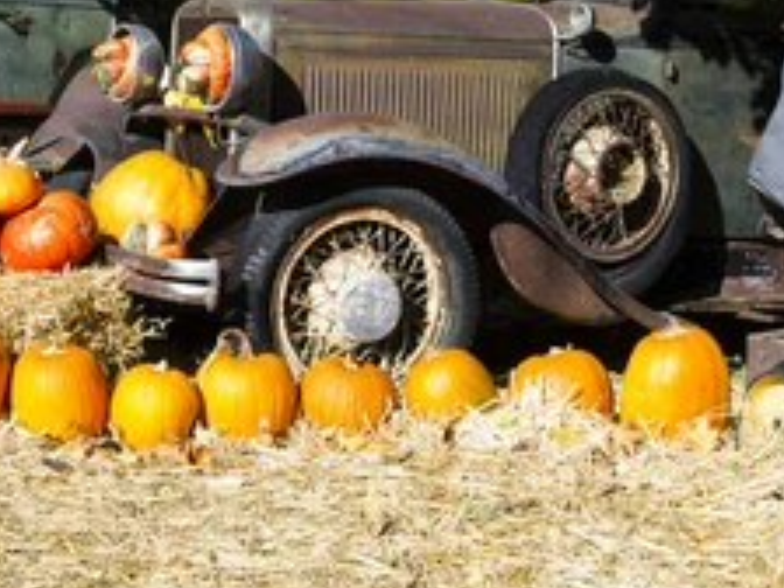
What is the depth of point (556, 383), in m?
5.914
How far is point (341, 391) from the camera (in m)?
5.625
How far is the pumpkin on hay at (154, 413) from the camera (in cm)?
552.5
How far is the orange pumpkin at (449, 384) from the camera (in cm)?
572.7
